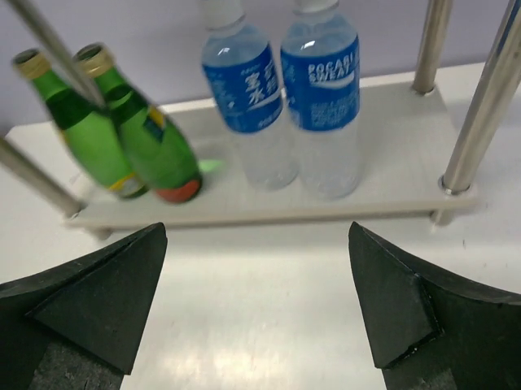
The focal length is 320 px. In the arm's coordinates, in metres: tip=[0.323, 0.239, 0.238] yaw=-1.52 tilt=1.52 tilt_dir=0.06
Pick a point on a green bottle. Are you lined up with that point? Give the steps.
Green bottle: pixel (156, 148)
Going straight down, the gripper lands at: (315, 343)
Gap right in the image ≈ -0.128 m
Gap up in the image ≈ 0.156 m
Image right, in the arm's axes = (cos(yaw), sin(yaw)) = (cos(-1.52), sin(-1.52)) = (0.051, -0.999)
Image up, in the arm's axes = (-sin(yaw), cos(yaw)) = (0.999, 0.051)
Move = gap right * image right + gap up * image up = -0.128 * (0.051, -0.999) + 0.156 * (0.999, 0.051) = (0.149, 0.136) m
New position = tip + move = (0.323, 0.239) + (0.149, 0.136) = (0.472, 0.375) m
Length of the move = sqrt(0.149^2 + 0.136^2) = 0.202 m
Lined up (within 0.02 m)? 0.202 >= 0.02, so no
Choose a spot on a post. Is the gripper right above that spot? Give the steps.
Post: pixel (438, 12)
Going straight down, the gripper lands at: (315, 343)
Gap right in the image ≈ 0.173 m
Gap up in the image ≈ 0.279 m
Image right, in the arm's axes = (cos(yaw), sin(yaw)) = (cos(-1.52), sin(-1.52)) = (0.051, -0.999)
Image up, in the arm's axes = (-sin(yaw), cos(yaw)) = (0.999, 0.051)
Move = gap right * image right + gap up * image up = 0.173 * (0.051, -0.999) + 0.279 * (0.999, 0.051) = (0.288, -0.159) m
New position = tip + move = (0.323, 0.239) + (0.288, -0.159) = (0.611, 0.080) m
Length of the move = sqrt(0.288^2 + (-0.159)^2) = 0.329 m
Lined up (within 0.02 m)? 0.329 >= 0.02, so no
